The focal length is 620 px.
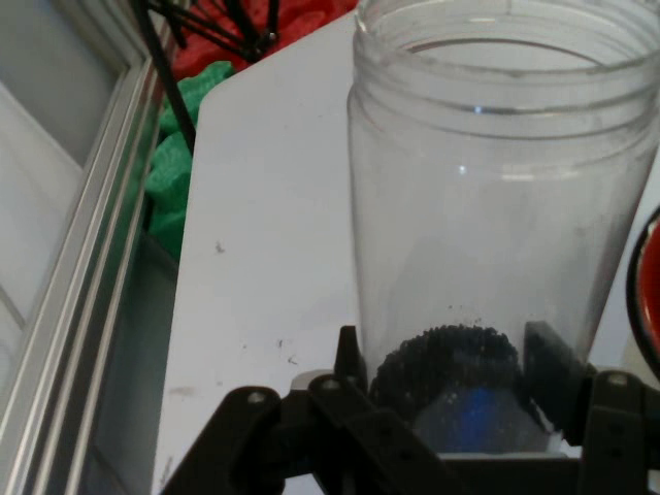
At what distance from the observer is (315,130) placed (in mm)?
562

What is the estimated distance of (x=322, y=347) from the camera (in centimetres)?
38.3

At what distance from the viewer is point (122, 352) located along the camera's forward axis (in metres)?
0.75

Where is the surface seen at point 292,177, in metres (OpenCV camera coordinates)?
(-0.032, -0.060, 0.529)

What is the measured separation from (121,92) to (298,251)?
613 millimetres

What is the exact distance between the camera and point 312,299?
41.5 centimetres

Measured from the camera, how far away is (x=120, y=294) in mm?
663

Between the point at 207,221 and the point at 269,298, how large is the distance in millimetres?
140

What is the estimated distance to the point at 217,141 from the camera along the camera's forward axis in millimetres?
644

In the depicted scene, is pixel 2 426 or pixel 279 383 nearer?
pixel 279 383

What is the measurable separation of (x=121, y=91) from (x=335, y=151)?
0.55 meters

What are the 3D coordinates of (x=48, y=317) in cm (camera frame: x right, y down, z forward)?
(-26.7, 6.6, 59.7)

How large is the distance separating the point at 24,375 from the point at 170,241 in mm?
282

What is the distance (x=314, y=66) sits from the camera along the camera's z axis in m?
0.65

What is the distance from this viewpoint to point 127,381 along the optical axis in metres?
0.73

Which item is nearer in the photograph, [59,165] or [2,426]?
[2,426]

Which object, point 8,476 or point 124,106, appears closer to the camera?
point 8,476

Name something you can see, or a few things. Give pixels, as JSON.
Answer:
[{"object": "little dark granular matter", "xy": [447, 356]}]
